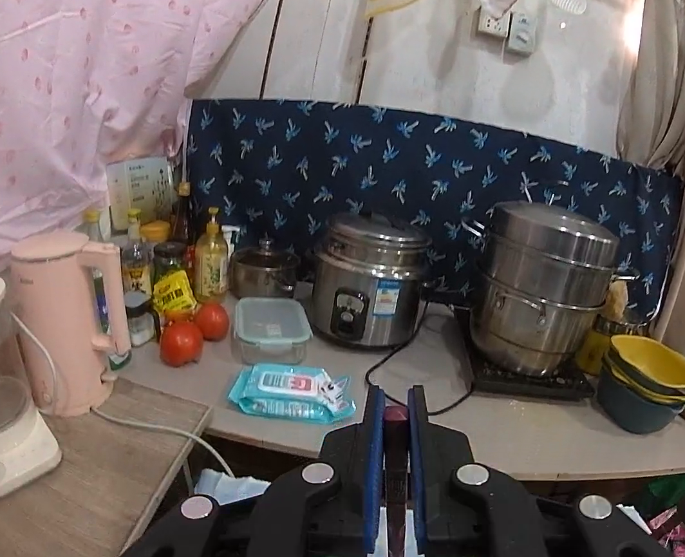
Query: Does pixel (235, 267) appear deeper in the image than pixel (355, 450)?
Result: yes
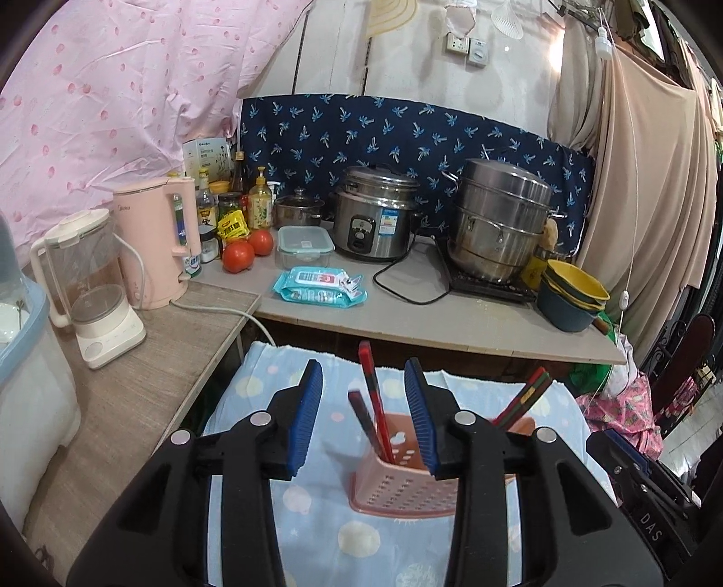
Query: Does pixel (290, 449) appear deeper in the image than pixel (455, 274)?
Result: no
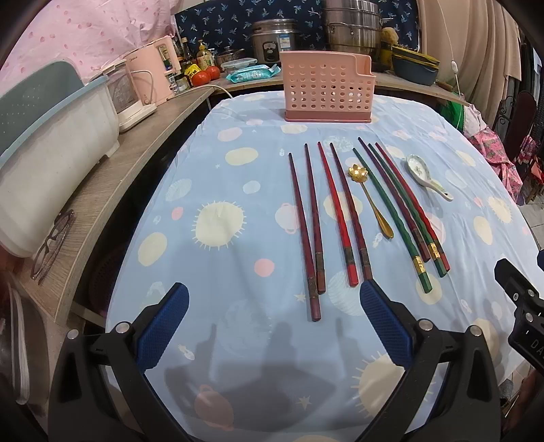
Query: Does pixel (422, 204) appear deeper in the image than pixel (347, 91)?
Result: no
